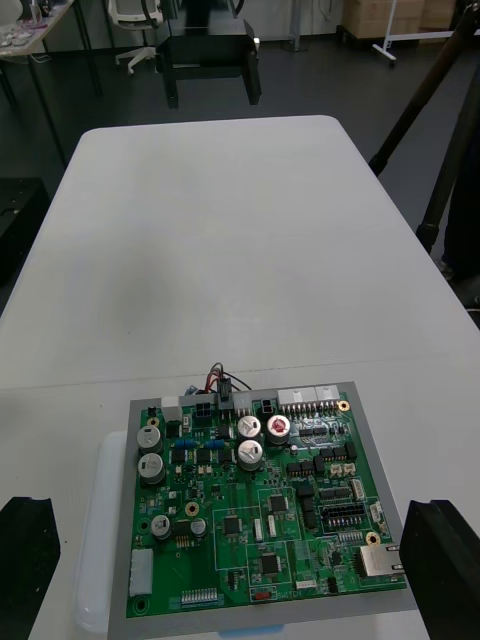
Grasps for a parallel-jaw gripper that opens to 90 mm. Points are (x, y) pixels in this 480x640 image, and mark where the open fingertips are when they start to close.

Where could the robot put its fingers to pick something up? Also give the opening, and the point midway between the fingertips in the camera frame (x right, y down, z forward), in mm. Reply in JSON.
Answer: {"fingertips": [[245, 409], [254, 489]], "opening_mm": 63, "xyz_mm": [11, 94, 296]}

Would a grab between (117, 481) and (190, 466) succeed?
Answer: Yes

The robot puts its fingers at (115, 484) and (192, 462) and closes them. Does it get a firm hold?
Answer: Yes

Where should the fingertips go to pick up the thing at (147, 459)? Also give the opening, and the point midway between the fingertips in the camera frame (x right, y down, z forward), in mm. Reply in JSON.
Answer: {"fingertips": [[114, 487], [191, 457]], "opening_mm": 57, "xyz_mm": [-59, 110, 285]}

